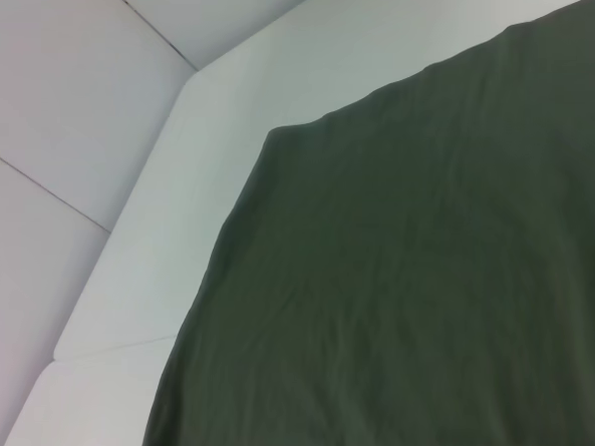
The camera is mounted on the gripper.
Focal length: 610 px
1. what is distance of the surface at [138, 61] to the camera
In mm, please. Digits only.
1108
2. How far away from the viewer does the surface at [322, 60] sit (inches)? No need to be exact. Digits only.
32
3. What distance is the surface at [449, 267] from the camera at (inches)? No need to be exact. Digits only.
18
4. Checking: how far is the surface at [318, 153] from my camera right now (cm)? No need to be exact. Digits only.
68
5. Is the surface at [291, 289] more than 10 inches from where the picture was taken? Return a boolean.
true
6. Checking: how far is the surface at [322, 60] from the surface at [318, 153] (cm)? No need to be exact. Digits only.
20
